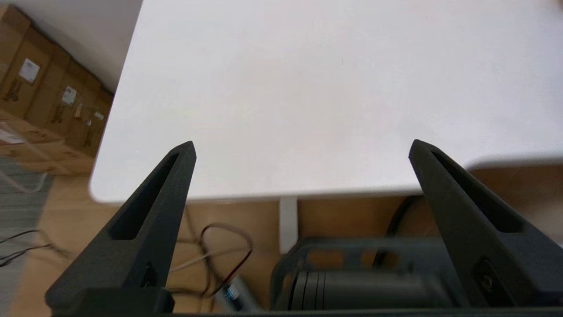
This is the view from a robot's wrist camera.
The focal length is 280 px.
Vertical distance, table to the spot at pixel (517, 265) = 20 cm
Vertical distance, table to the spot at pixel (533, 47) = 0 cm
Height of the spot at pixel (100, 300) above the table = 23 cm
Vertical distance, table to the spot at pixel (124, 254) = 22 cm
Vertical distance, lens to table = 28 cm
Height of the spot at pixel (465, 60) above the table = 0 cm
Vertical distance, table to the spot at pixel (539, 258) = 20 cm
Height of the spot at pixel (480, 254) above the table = 19 cm
